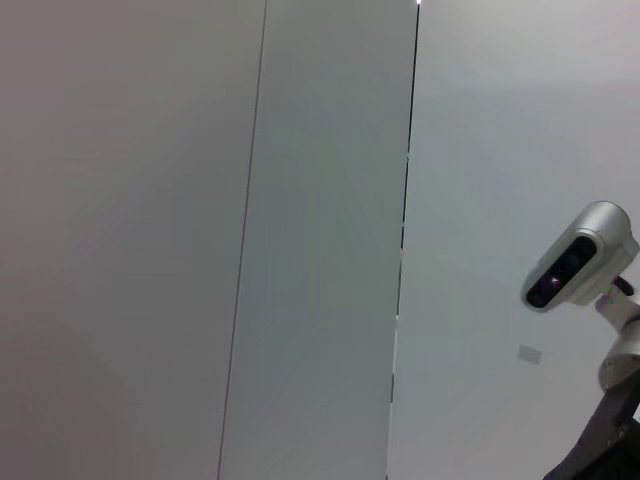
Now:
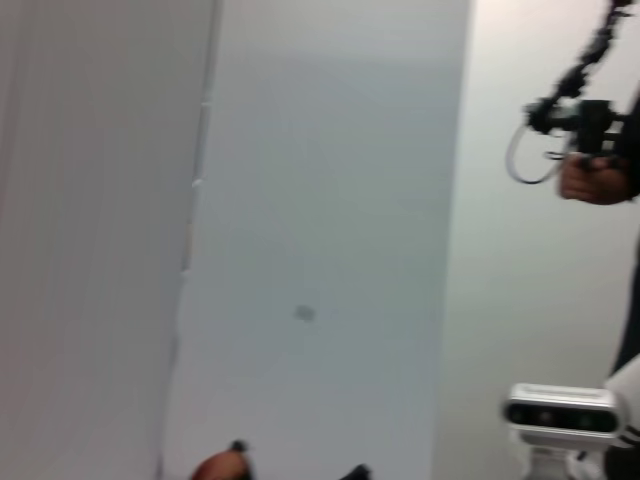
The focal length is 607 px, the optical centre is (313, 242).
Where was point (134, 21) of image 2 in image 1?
[362, 72]
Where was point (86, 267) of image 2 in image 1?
[323, 301]
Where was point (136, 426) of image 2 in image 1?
[366, 458]
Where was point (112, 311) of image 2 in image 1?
[344, 343]
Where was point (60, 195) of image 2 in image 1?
[303, 234]
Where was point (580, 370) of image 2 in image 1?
out of view
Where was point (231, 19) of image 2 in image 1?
[448, 59]
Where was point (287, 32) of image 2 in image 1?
[507, 64]
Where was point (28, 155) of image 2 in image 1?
[279, 199]
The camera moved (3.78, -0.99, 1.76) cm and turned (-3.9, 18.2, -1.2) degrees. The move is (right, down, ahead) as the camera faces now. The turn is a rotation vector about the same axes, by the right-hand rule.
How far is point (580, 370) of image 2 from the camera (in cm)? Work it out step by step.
Same point in image 1: out of view, so can't triangulate
Estimated depth ≈ 166.3 cm
